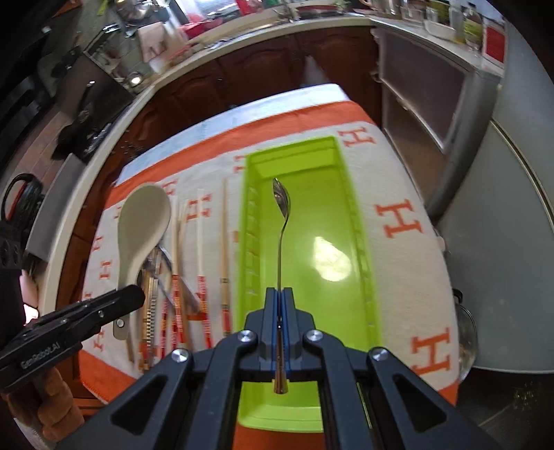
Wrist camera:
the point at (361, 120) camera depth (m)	0.294
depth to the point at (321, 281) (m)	0.207
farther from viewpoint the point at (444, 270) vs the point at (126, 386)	point at (126, 386)
